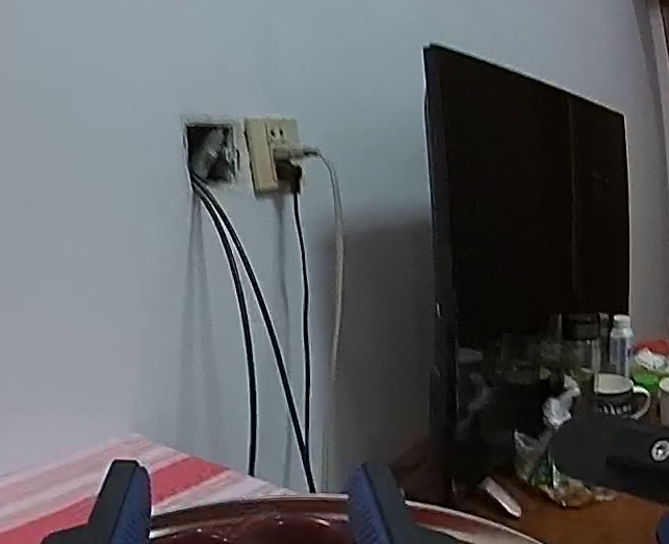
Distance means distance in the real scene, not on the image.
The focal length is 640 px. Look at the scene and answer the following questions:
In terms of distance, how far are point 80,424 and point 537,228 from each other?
679 mm

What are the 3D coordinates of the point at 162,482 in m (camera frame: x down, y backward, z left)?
(0.171, -0.486, 0.136)

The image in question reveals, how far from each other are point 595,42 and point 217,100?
5.371ft

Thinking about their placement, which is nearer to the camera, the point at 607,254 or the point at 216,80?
the point at 216,80

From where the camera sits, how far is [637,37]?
2430 mm

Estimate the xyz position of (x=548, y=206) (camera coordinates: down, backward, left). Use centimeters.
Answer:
(-10.2, -95.3, -33.4)

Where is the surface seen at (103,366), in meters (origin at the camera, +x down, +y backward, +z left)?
(0.092, -0.589, 0.223)

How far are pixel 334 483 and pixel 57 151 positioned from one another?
58.0 centimetres

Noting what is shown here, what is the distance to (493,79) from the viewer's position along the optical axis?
0.801m

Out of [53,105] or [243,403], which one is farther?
[243,403]

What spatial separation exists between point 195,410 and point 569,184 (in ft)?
2.346

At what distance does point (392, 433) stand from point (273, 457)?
26.3 cm

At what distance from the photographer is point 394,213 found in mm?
963

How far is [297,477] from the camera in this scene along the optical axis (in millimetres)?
802

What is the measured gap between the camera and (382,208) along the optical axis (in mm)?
938

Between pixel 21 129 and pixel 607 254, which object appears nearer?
pixel 21 129

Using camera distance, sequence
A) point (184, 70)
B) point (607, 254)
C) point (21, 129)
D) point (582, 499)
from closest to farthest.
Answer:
point (21, 129)
point (184, 70)
point (582, 499)
point (607, 254)

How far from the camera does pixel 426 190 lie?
1031 mm

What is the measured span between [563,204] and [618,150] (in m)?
0.402

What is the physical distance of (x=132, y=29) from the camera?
0.606m

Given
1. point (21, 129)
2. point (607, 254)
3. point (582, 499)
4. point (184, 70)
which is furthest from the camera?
point (607, 254)

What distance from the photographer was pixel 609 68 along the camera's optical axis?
6.505ft

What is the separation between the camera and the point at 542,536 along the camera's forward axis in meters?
0.715
